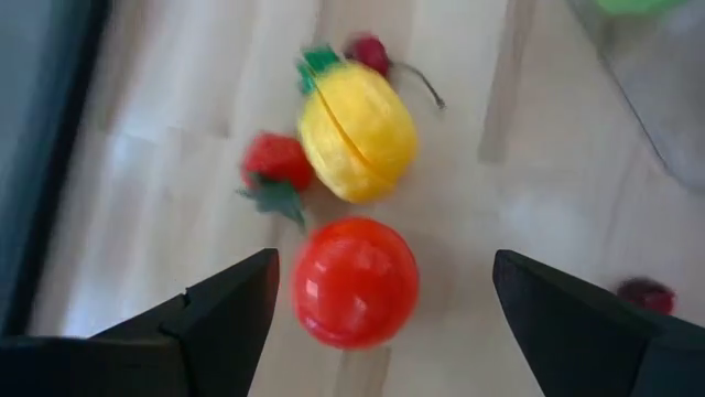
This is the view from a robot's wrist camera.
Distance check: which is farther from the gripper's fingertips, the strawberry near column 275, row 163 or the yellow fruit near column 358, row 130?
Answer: The strawberry.
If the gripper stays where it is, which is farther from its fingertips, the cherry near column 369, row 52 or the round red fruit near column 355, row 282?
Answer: The cherry.
